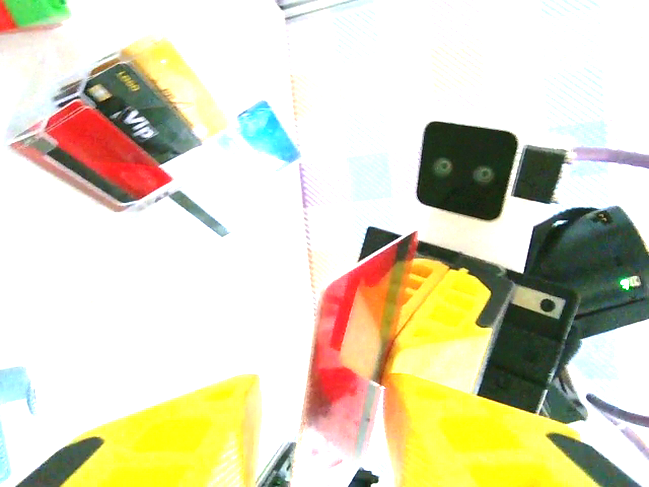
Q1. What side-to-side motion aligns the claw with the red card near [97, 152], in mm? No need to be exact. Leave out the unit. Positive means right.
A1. -151

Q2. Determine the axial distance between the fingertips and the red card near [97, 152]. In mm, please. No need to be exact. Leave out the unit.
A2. 203

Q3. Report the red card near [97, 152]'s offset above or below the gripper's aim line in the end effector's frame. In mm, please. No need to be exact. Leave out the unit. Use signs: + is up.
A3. 10

